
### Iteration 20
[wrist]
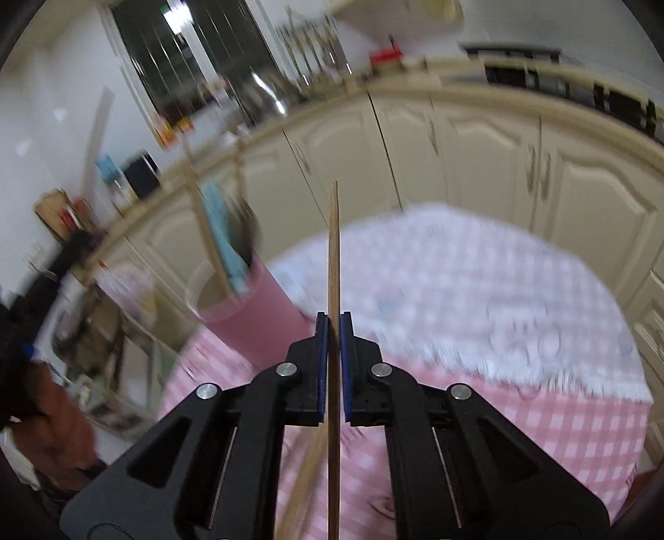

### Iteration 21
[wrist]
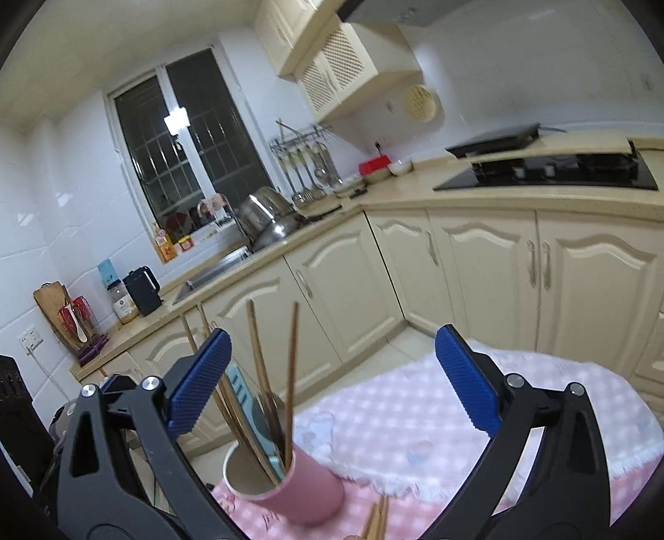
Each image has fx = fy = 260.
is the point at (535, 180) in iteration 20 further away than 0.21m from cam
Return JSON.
{"value": true}
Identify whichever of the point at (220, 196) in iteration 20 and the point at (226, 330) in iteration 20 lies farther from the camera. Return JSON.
{"value": "point at (220, 196) in iteration 20"}
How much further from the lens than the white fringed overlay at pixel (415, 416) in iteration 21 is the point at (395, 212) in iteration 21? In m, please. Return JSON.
{"value_m": 0.737}
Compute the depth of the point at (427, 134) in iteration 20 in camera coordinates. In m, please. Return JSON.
{"value_m": 0.834}
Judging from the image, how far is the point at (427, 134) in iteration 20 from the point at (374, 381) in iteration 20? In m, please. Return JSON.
{"value_m": 0.964}
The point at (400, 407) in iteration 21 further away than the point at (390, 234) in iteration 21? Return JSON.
{"value": false}
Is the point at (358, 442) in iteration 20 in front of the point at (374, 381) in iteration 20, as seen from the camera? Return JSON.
{"value": false}
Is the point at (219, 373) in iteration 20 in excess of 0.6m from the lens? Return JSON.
{"value": false}
